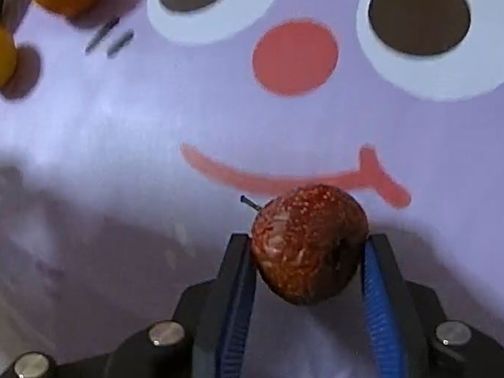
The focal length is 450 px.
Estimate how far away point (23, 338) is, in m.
0.152
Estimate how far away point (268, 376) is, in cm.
13.2
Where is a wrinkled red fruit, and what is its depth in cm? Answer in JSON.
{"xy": [308, 246], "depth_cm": 10.5}
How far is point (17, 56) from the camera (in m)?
0.206
